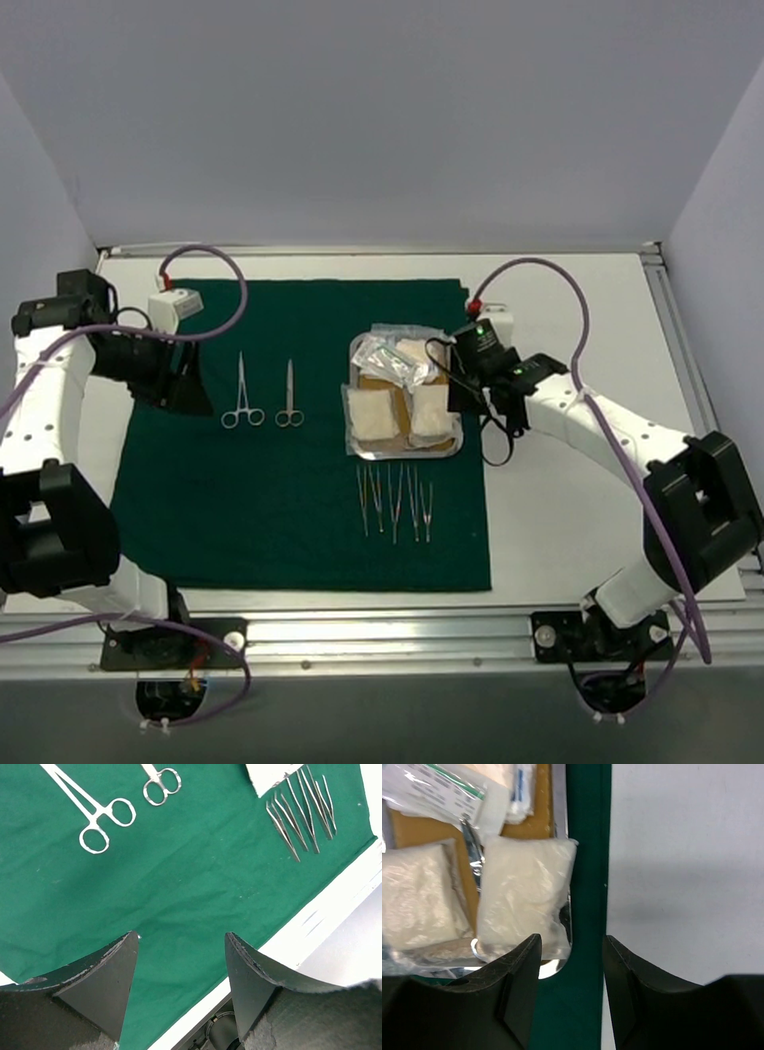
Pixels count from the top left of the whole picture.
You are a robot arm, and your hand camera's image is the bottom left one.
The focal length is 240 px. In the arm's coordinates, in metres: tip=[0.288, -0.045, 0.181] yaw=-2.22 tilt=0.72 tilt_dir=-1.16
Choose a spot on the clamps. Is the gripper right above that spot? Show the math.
Clamps: at (96, 814)
Spot straight below the gripper: (136, 891)
Offset right in the image ≈ -0.041 m
Offset up in the image ≈ 0.088 m
Image right, in the arm's axes = (cos(yaw), sin(yaw)) = (cos(-2.22), sin(-2.22)) = (-0.605, -0.797)
Image up, in the arm's axes = (-sin(yaw), cos(yaw)) = (0.797, -0.605)
Move = offset right * image right + offset up * image up = -0.041 * (-0.605, -0.797) + 0.088 * (0.797, -0.605) = (0.095, -0.021) m
Goal = tip + move = (0.288, -0.045) + (0.095, -0.021) = (0.383, -0.066) m
Length of the move = sqrt(0.095^2 + (-0.021)^2) = 0.097 m
Lined up (within 0.02 m)? 0.097 >= 0.02, so no
